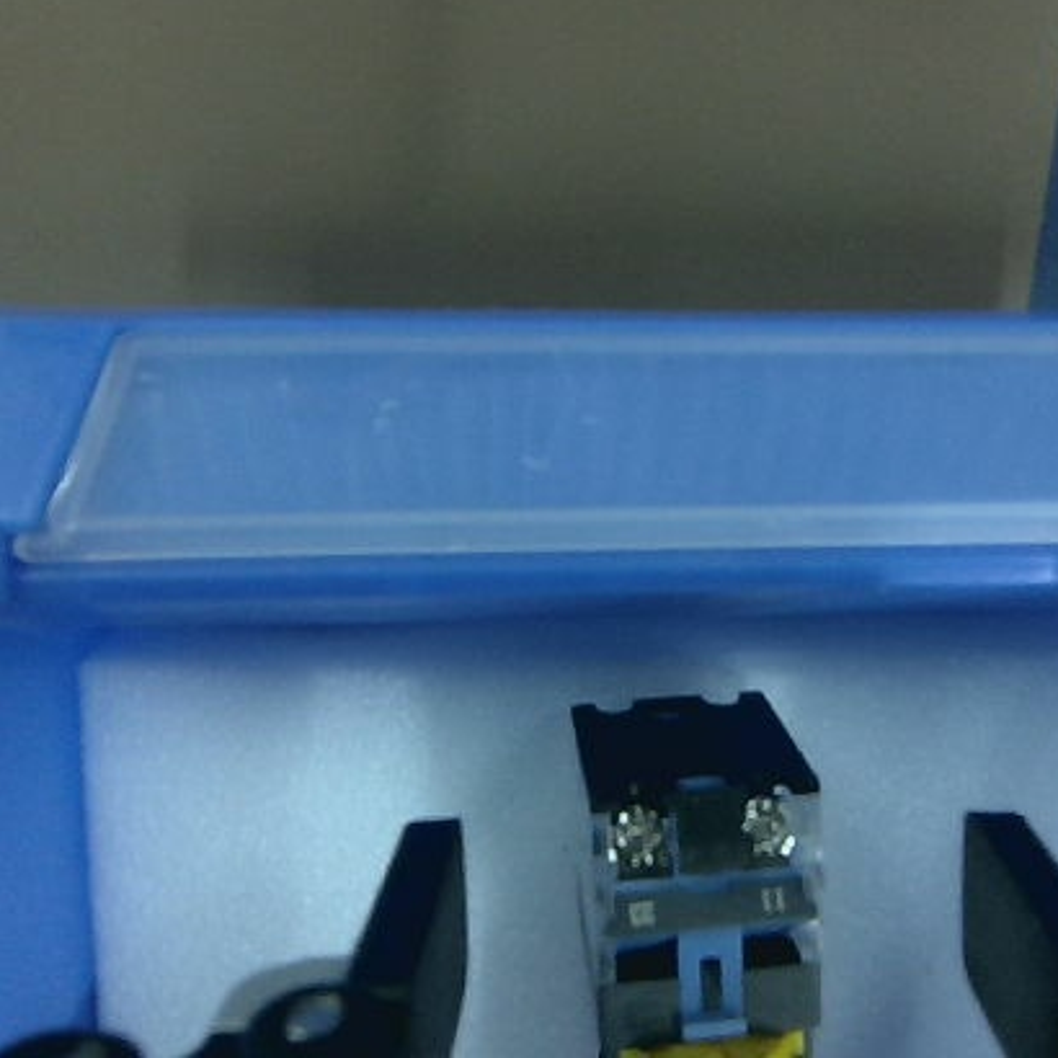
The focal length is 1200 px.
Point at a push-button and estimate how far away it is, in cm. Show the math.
Location: (695, 852)
Endpoints: (585, 884), (820, 872)
Apparent size = sqrt((820 - 585)**2 + (884 - 872)**2) = 235 px
Physical size ~ 3.1 cm
Depth = focal length * physical size / apparent size = 1200 * 3.1 / 235 = 15.8 cm
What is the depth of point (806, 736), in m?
0.185
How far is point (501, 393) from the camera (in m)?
0.148
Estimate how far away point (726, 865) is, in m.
0.156
